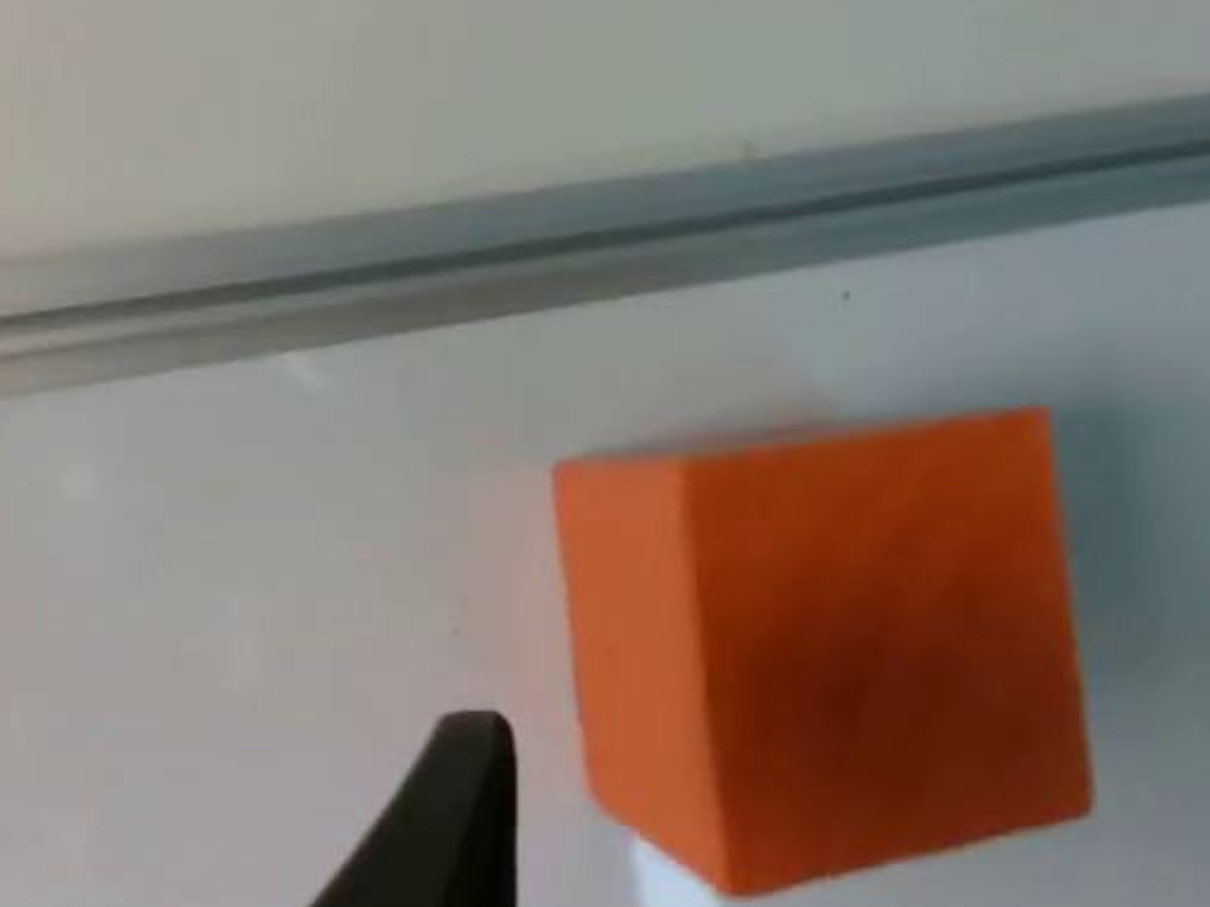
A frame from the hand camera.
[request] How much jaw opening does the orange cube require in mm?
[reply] approx. 50 mm
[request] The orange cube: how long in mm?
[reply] approx. 71 mm
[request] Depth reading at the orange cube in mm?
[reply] approx. 171 mm
